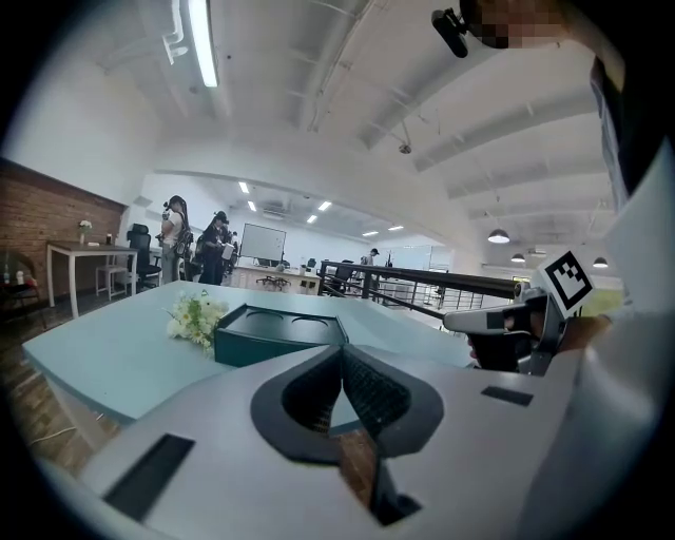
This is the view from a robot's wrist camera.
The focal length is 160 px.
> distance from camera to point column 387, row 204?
roughly 311 cm
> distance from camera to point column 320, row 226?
roughly 564 cm
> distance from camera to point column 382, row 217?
roughly 320 cm
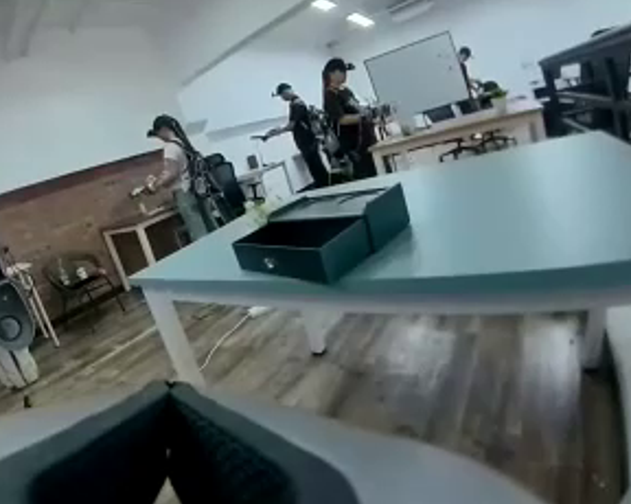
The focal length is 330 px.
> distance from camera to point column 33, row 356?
roughly 187 cm
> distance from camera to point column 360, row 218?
roughly 56 cm
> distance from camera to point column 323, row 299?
roughly 55 cm
